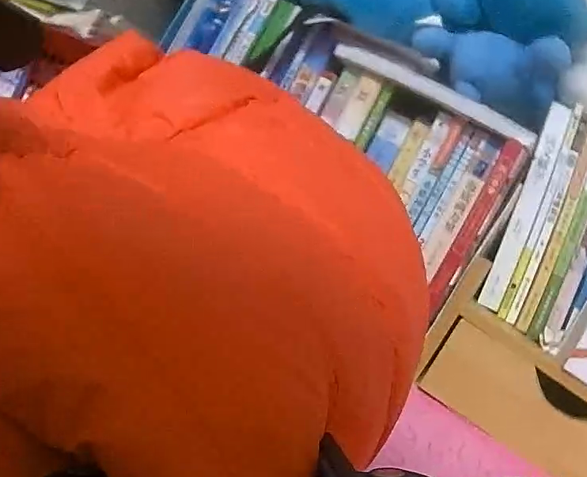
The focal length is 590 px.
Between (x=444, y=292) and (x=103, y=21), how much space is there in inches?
14.76

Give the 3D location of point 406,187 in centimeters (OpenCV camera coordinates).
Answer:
(10.1, -4.6, 52.7)

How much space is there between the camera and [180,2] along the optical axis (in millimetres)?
587

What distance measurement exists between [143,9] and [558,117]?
1.354ft

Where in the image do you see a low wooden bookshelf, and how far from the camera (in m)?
[547,419], 0.433 m

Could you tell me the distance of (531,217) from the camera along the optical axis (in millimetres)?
518

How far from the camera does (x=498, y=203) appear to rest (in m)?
0.48

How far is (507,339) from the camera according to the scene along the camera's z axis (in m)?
0.46

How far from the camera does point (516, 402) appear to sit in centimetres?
44.3

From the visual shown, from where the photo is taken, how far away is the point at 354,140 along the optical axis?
53.9 centimetres

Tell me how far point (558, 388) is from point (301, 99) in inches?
13.49

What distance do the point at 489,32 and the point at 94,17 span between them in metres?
0.35

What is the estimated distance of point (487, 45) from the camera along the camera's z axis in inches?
19.96

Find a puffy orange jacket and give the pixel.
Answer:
[135, 253]

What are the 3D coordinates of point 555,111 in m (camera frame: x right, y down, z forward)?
(0.246, -0.123, 0.512)

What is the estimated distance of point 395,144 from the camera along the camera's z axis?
1.777ft
